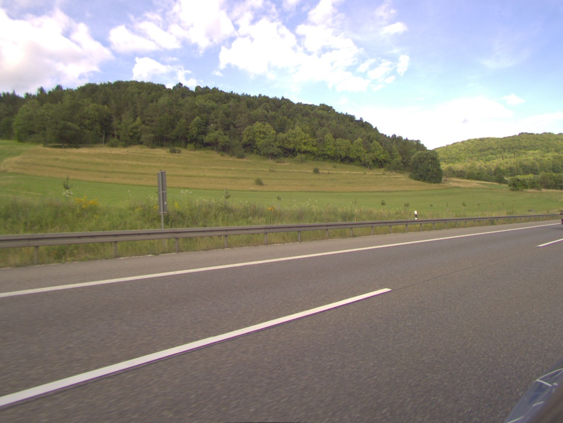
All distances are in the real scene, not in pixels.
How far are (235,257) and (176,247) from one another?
387 cm

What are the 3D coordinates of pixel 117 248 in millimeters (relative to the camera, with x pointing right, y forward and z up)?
(-5820, 12203, -1255)

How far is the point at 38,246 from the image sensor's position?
888 centimetres

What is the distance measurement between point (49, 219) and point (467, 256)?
1476cm

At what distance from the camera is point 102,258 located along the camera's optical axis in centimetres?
988

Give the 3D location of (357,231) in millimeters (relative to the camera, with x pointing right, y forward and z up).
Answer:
(4353, 20310, -1127)

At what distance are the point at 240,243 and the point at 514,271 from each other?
30.1 ft

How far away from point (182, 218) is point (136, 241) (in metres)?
3.91

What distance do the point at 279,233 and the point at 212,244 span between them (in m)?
3.30

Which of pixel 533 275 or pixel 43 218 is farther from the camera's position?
pixel 43 218

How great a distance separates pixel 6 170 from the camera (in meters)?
73.6

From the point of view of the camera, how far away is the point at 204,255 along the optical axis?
1065 cm

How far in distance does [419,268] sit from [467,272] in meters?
1.01

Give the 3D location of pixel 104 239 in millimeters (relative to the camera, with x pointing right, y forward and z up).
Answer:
(-5120, 9924, -788)

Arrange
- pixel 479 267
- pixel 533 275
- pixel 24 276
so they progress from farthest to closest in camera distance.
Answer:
pixel 479 267, pixel 533 275, pixel 24 276

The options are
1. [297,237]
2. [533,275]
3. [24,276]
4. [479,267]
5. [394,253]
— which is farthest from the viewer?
[297,237]

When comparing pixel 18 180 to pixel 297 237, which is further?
pixel 18 180

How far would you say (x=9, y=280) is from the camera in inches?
263

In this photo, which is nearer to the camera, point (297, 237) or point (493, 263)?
point (493, 263)

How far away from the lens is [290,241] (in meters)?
15.0

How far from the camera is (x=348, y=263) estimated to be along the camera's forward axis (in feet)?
30.4

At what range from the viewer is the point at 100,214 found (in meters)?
15.0

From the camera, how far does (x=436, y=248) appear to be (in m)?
13.2
